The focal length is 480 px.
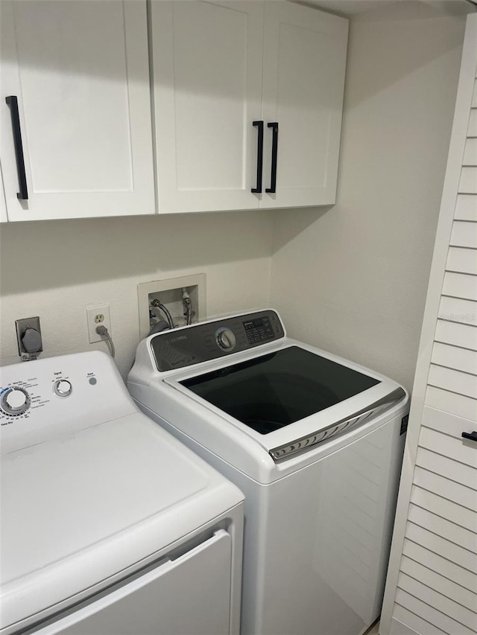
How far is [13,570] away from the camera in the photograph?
2.81 ft

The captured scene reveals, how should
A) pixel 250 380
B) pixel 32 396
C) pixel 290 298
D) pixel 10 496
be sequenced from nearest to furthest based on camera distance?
pixel 10 496, pixel 32 396, pixel 250 380, pixel 290 298

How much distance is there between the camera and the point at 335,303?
1831 mm

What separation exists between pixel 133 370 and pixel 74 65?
2.96 ft

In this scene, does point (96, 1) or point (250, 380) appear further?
point (250, 380)

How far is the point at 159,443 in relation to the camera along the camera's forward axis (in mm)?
1248

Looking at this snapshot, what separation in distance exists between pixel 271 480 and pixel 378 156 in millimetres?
1094

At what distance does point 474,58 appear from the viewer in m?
1.13

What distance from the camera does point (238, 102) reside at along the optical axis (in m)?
1.35

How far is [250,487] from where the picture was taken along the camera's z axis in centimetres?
117

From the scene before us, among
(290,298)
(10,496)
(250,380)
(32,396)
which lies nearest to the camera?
(10,496)

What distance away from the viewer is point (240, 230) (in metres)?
1.88

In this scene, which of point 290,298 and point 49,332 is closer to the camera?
point 49,332

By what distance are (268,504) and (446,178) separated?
0.93 metres

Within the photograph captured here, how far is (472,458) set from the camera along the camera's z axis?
4.28ft

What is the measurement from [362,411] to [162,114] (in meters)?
0.96

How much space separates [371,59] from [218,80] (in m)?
0.58

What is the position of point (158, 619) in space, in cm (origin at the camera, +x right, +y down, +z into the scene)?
(-17, 63, 100)

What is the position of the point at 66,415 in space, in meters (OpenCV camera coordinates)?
(-0.47, 0.27, 1.32)

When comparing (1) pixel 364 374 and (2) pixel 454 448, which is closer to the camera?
(2) pixel 454 448

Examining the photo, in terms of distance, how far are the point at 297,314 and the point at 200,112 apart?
3.15ft

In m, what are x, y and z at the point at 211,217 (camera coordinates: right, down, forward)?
(-0.10, -0.37, 1.78)

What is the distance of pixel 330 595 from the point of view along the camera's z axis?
4.85 feet
